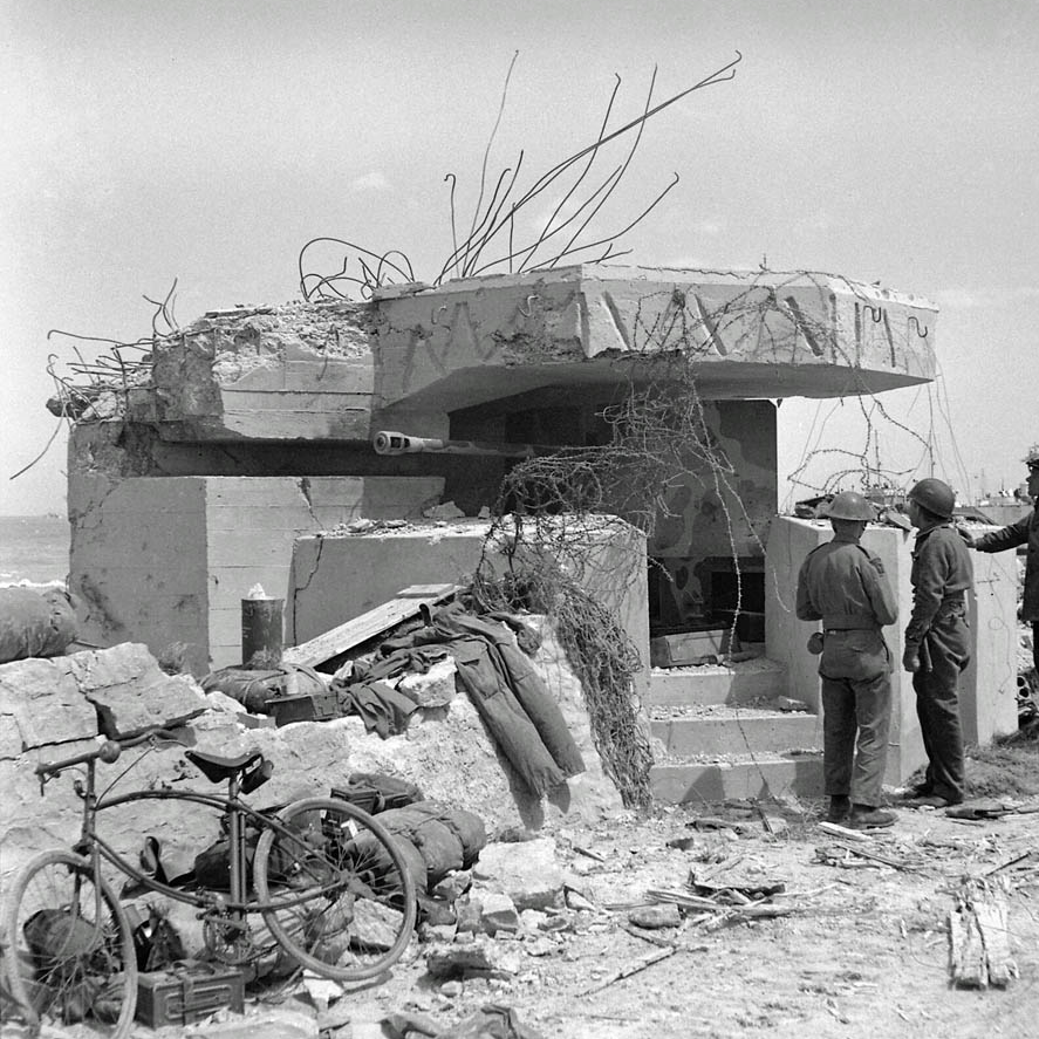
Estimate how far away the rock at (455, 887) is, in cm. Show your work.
Endpoints: (439, 900), (469, 871)
Real size ~ 16.5 cm
Size in the image = sqrt((469 - 439)**2 + (900 - 871)**2) = 42 px
Focal length ~ 1290 px
Distance = focal length * real size / size in the image = 1290 * 16.5 / 42 = 506.8 cm
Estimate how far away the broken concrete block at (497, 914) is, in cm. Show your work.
Endpoints: (492, 892), (492, 936)
Real size ~ 16.5 cm
Size in the image = 936 - 892 = 44 px
Distance = focal length * real size / size in the image = 1290 * 16.5 / 44 = 483.8 cm
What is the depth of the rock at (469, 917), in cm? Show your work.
Endpoints: (469, 896), (469, 932)
Real size ~ 13.6 cm
Size in the image = 932 - 896 = 36 px
Distance = focal length * real size / size in the image = 1290 * 13.6 / 36 = 487.3 cm
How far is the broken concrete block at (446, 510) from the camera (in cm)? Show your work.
Endpoints: (422, 518), (460, 508)
Real size ~ 28.7 cm
Size in the image = sqrt((460 - 422)**2 + (518 - 508)**2) = 39 px
Distance = focal length * real size / size in the image = 1290 * 28.7 / 39 = 949.3 cm
